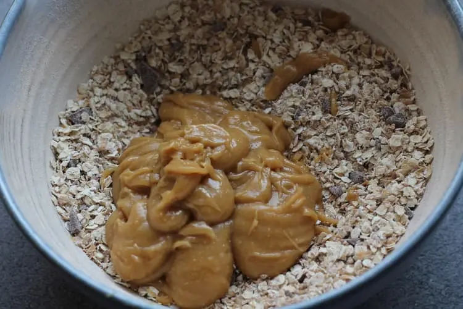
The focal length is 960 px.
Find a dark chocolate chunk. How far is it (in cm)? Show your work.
Pixel: (147, 76)
Opposite edges: (139, 59), (154, 92)
Size in the image = sqrt((154 - 139)^2 + (92 - 59)^2) = 36 px
Physical size ≈ 1.7 cm
Depth = focal length * physical size / size in the image = 960 * 1.7 / 36 = 45.3 cm
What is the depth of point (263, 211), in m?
0.40
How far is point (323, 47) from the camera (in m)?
0.45
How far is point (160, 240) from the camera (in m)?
0.40
